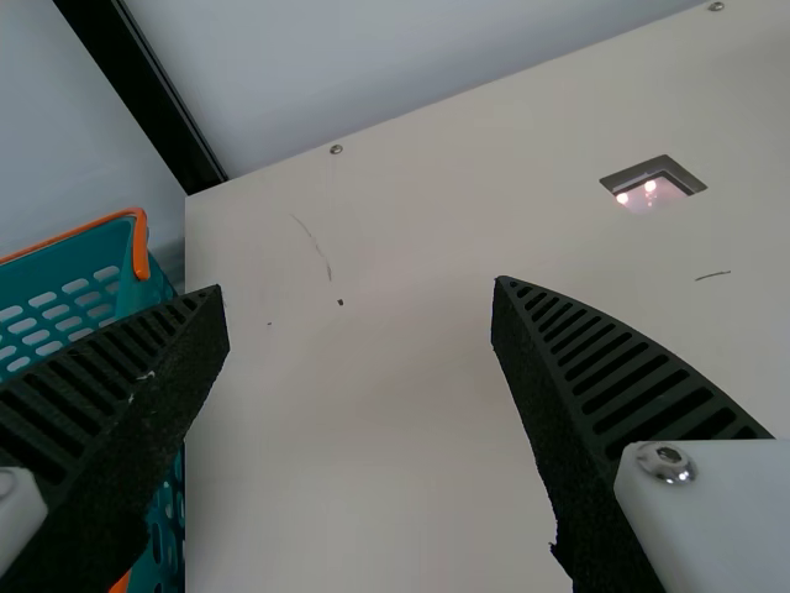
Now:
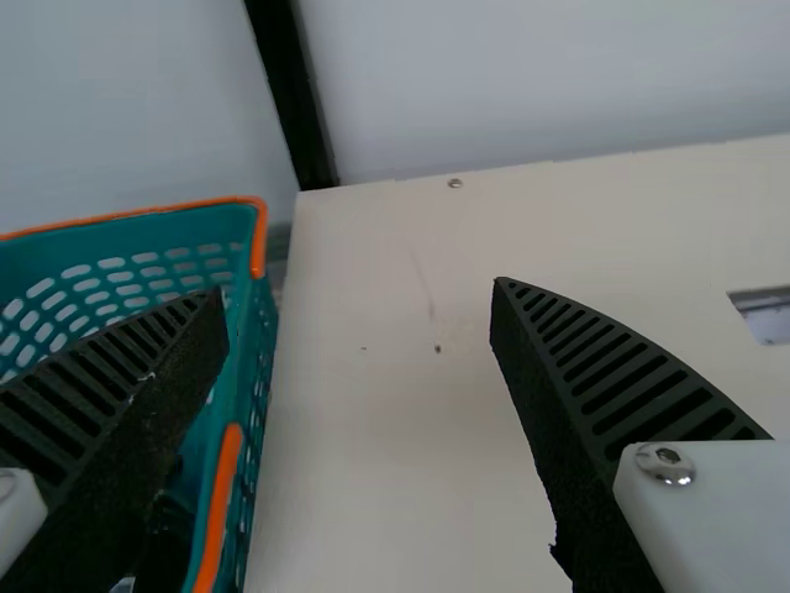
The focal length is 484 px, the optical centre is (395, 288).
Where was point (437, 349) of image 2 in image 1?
[340, 304]
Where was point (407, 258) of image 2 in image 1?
[300, 230]
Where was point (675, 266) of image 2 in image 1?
[549, 170]
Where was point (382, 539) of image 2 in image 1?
[315, 490]
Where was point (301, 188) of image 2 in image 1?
[187, 193]
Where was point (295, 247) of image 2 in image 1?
[190, 249]
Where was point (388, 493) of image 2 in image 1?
[314, 447]
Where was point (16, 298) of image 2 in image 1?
out of view
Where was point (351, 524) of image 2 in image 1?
[283, 486]
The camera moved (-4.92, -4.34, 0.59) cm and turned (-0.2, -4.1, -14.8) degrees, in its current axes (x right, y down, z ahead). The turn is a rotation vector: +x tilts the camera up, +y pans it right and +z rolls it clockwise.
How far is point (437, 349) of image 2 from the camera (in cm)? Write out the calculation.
Match in image 1: (340, 304)
Lens distortion: small
Corrected for the turn = (340, 304) rotated by (0.2, 4.1, 14.8) degrees = (372, 292)
Disparity in x = 372 - 437 = -65 px
Pixels from centre = 372 - 395 = -23 px
Depth = (focal length · move right - pixels from centre · move ahead) / disparity = (484 · (-4.92) - (-23) · 0.59) / (-65) = (-2381.28 - (-13.57)) / (-65) = -2367.71 / (-65) = 36.4 cm
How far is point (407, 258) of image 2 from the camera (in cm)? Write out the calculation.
Match in image 1: (300, 230)
Lens distortion: small
Corrected for the turn = (300, 230) rotated by (0.2, 4.1, 14.8) degrees = (353, 211)
Disparity in x = 353 - 407 = -54 px
Pixels from centre = 353 - 395 = -42 px
Depth = (focal length · move right - pixels from centre · move ahead) / disparity = (484 · (-4.92) - (-42) · 0.59) / (-54) = (-2381.28 - (-24.78)) / (-54) = -2356.5 / (-54) = 43.6 cm
